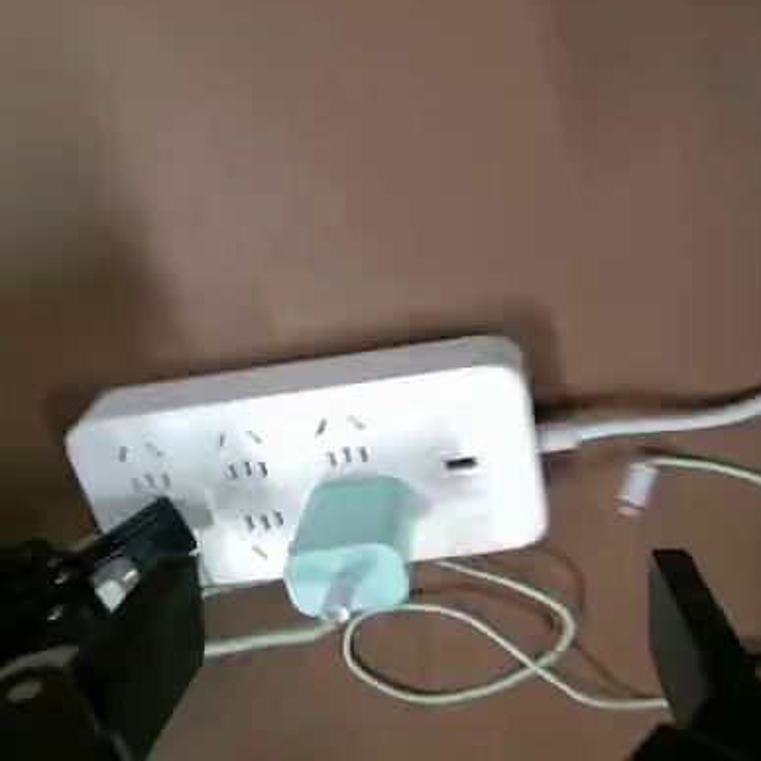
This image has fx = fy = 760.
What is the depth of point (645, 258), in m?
0.30
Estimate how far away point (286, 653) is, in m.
0.38
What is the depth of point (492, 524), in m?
0.31
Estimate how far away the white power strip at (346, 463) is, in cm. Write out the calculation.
Real size ~ 18.5 cm
Edges: (88, 500), (536, 437)
Apparent size = sqrt((536 - 88)**2 + (500 - 437)**2) = 452 px
Distance = focal length * real size / apparent size = 760 * 18.5 / 452 = 31.1 cm
